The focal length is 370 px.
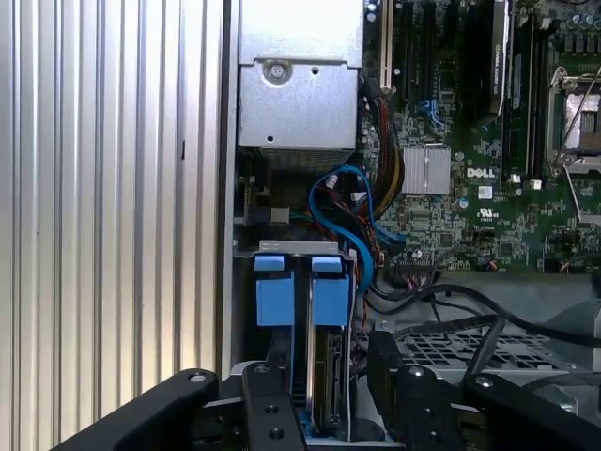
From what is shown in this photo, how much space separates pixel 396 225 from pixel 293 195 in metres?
0.099

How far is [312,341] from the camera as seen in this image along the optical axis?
0.704ft

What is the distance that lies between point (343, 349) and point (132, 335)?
24.5cm

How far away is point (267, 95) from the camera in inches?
7.69

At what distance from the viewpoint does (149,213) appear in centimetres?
36.2

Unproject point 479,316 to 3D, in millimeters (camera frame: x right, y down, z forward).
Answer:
(169, 82, 351)

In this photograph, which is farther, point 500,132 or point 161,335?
point 161,335

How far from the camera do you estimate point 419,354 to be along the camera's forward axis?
297 mm

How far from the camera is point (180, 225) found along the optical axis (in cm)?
36.5

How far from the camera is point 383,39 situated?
1.061 feet

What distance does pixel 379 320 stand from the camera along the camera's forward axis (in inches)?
14.04

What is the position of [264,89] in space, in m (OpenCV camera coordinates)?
(-0.020, -0.074, 0.195)

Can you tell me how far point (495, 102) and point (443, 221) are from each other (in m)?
0.112

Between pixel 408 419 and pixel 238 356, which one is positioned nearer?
pixel 408 419

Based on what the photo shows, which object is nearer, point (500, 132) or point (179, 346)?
point (500, 132)

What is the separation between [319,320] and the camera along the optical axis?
209mm

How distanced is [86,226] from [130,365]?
5.67 inches

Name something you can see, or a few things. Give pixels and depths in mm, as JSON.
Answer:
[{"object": "disk", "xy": [330, 391], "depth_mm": 215}]
